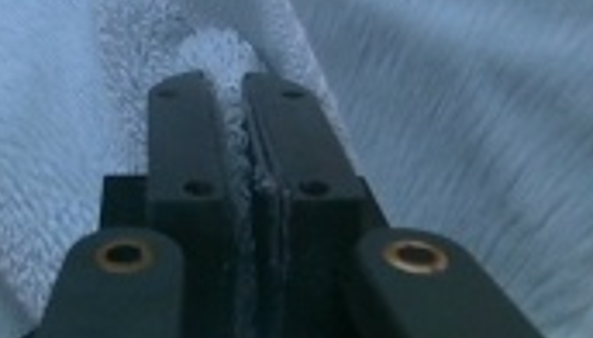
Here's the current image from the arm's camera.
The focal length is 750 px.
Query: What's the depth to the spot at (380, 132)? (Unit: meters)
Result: 0.196
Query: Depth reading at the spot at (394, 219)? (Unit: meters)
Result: 0.187
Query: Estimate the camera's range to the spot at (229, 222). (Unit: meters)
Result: 0.078
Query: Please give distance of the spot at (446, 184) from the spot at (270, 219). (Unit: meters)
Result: 0.111
